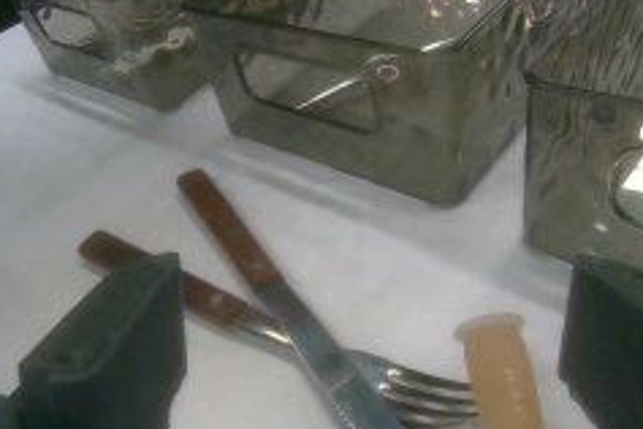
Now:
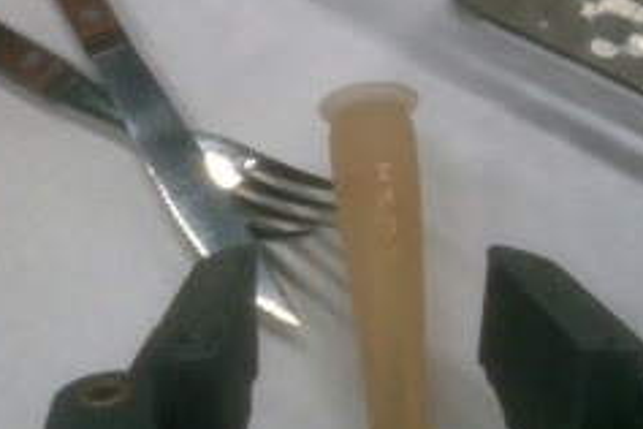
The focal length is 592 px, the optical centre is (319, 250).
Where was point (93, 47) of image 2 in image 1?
[261, 289]
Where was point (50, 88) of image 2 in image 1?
[229, 319]
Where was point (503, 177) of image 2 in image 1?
hidden
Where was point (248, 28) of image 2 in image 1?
[372, 269]
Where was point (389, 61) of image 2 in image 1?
[484, 289]
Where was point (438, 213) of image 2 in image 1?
[542, 404]
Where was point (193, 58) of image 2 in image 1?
[334, 293]
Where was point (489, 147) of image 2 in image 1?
hidden
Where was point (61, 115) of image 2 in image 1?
[237, 340]
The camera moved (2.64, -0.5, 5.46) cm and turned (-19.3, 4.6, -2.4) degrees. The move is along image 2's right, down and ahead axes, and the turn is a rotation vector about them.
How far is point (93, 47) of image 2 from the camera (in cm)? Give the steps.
In image 1: (261, 289)
Lens distortion: small
Corrected for the turn = (261, 289) rotated by (19.3, -4.6, 2.4) degrees = (212, 81)
Parallax in x = 212 - 93 = 119 px
Pixels from centre = 212 - 319 = -107 px
Depth = (focal length × move right - pixels from centre × move ahead) / parallax = (592 × 2.64 - (-107) × 5.46) / 119 = (1562.88 - (-584.22)) / 119 = 2147.1 / 119 = 18.0 cm
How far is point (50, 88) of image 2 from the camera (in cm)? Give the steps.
In image 1: (229, 319)
Lens distortion: small
Corrected for the turn = (229, 319) rotated by (19.3, -4.6, 2.4) degrees = (178, 111)
Parallax in x = 178 - 50 = 128 px
Pixels from centre = 178 - 319 = -141 px
Depth = (focal length × move right - pixels from centre × move ahead) / parallax = (592 × 2.64 - (-141) × 5.46) / 128 = (1562.88 - (-769.86)) / 128 = 2332.74 / 128 = 18.2 cm
